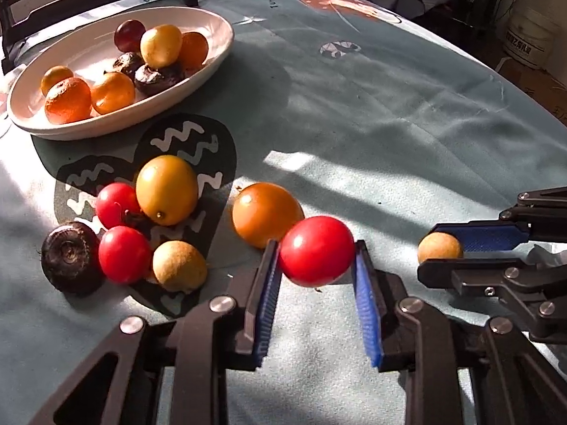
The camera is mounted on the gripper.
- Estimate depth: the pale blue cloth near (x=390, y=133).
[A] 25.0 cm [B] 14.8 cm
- [A]
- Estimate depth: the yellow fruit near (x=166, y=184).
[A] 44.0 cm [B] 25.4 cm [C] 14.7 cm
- [C]
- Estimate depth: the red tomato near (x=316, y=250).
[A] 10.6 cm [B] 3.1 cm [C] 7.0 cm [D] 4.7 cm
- [A]
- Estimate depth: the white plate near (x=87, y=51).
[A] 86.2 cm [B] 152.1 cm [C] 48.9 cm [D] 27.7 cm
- [D]
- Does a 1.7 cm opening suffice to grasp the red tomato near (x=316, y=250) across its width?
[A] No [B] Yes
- [A]
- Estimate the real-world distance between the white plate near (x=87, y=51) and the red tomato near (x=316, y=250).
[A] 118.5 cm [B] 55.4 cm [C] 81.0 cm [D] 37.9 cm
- [D]
